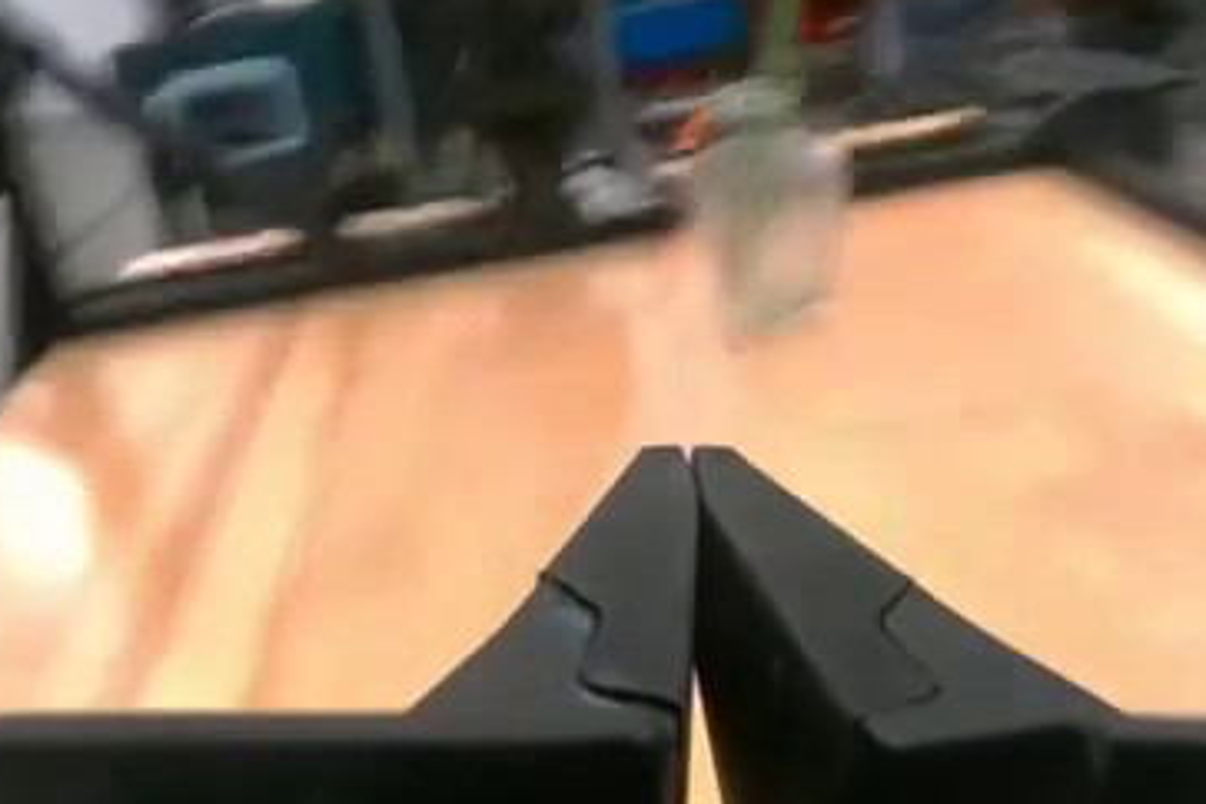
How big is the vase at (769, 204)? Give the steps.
Real span ≈ 13.5 cm
Endpoints: (769, 84), (769, 330)
Apparent span = 330 − 84 = 246 px
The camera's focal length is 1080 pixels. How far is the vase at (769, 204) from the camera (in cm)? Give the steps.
Depth = focal length × real span / apparent span = 1080 × 13.5 / 246 = 59.3 cm
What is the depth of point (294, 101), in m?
2.719
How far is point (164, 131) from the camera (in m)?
0.717
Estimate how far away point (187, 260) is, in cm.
85.2
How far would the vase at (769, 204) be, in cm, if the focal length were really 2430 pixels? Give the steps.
Depth = focal length × real span / apparent span = 2430 × 13.5 / 246 = 133.4 cm
